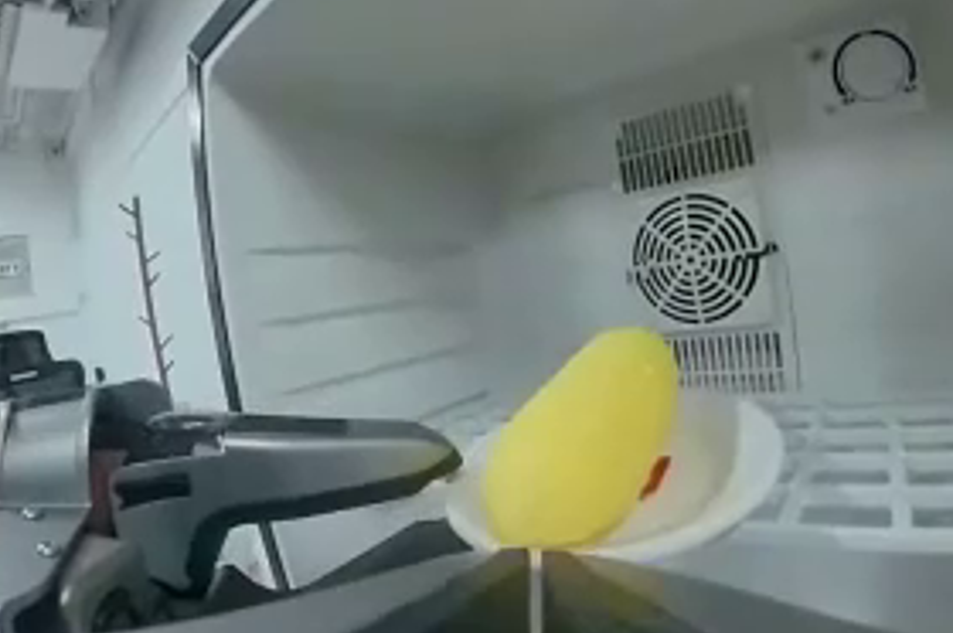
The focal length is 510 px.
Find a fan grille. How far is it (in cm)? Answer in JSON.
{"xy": [696, 253], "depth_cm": 30.7}
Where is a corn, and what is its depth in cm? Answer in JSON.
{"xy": [580, 433], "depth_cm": 14.2}
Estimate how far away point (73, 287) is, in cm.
326.7
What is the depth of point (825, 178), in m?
0.27
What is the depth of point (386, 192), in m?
0.34
